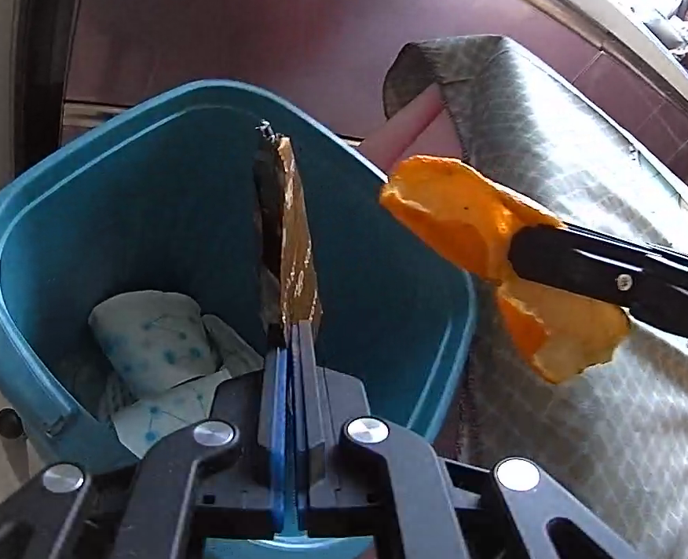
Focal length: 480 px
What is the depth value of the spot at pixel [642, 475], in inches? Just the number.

6.9

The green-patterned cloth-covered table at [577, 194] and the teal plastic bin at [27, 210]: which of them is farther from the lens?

green-patterned cloth-covered table

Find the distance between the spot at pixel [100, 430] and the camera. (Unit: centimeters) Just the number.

13.0

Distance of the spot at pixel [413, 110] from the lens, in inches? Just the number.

16.7

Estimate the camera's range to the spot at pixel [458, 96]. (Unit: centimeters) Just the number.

37.6

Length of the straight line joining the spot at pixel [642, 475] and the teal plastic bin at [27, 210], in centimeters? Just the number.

28.3

